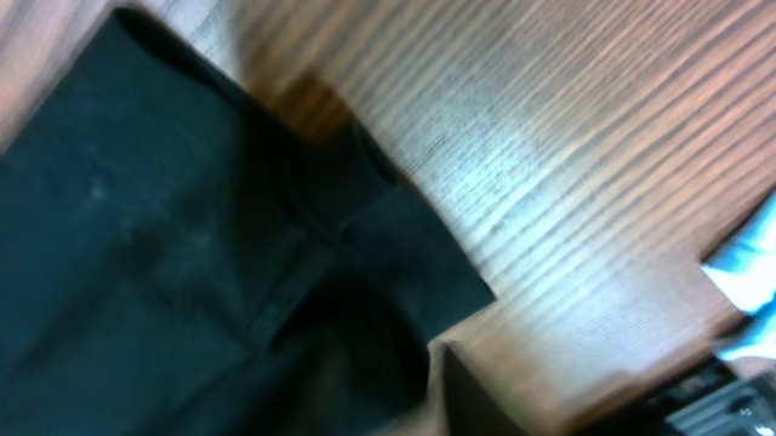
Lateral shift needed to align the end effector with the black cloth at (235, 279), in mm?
Left: 60 mm
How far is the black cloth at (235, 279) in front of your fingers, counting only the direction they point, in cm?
Roughly 6.1 cm
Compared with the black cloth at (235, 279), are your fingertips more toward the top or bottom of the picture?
Bottom
